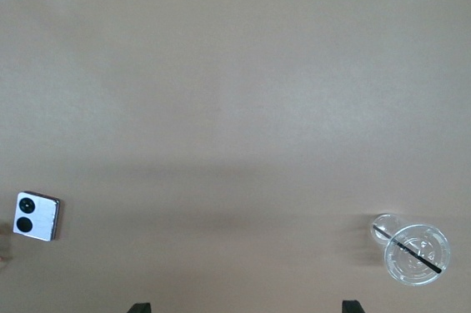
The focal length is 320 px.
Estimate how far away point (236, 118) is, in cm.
59.3
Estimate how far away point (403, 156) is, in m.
0.595
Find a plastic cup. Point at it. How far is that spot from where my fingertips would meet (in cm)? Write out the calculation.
Where the fingertips would meet: at (247, 306), depth ≈ 16.4 cm
Plastic cup: at (415, 248), depth ≈ 49.1 cm
Ahead = object depth - fingertip depth = 49.1 - 16.4 = 32.7 cm
Right of the fingertips ≈ 23.6 cm
Down from the fingertips ≈ 3.1 cm
Straight-line distance = sqrt(ahead^2 + right^2 + down^2) = sqrt(32.7^2 + 23.6^2 + 3.1^2) = 40.4 cm
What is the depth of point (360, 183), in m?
0.607
